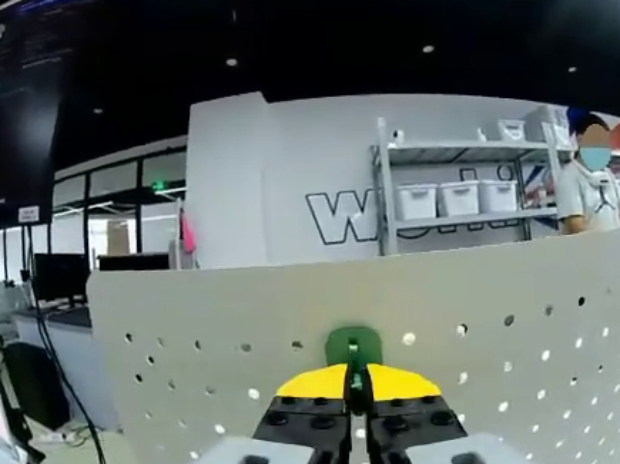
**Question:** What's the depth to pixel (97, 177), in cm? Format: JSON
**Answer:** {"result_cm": 343.3}

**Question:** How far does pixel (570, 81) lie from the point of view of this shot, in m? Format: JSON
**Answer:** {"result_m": 1.991}

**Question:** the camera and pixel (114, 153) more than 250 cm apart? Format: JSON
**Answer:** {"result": true}

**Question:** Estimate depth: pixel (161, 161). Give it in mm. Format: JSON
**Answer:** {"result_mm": 3317}

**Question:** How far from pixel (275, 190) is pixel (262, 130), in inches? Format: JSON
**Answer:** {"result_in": 23.3}

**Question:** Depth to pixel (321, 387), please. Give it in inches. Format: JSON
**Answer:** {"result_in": 3.5}

